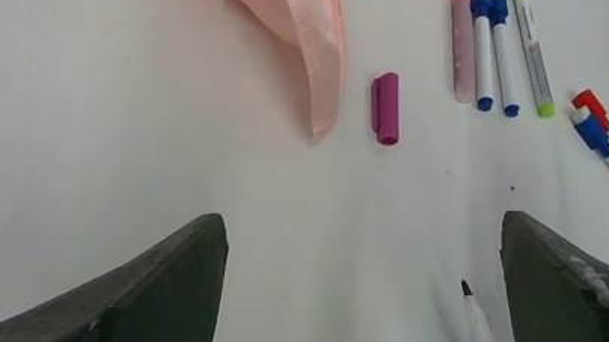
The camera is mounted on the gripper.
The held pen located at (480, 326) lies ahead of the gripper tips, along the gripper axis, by 1.5 in.
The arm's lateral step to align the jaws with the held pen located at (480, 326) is 2.3 in to the right.
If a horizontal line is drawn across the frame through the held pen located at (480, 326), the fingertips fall above it.
